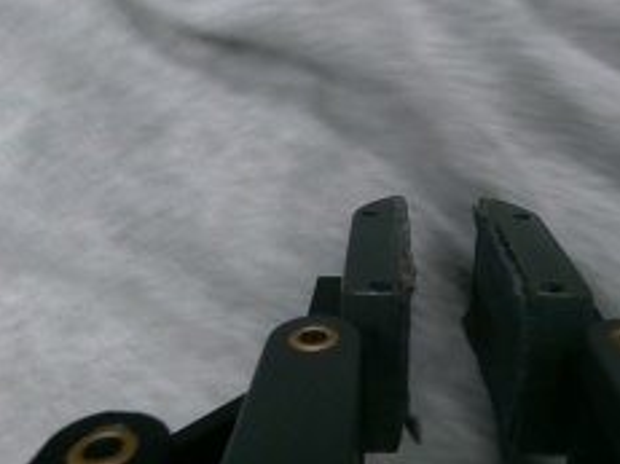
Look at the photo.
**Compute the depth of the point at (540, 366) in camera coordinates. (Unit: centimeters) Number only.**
7.5

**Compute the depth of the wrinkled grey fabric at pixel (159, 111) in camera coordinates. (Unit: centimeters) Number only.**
15.7

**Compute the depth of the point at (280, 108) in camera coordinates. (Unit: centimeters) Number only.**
15.2

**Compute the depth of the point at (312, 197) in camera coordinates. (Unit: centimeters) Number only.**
14.4

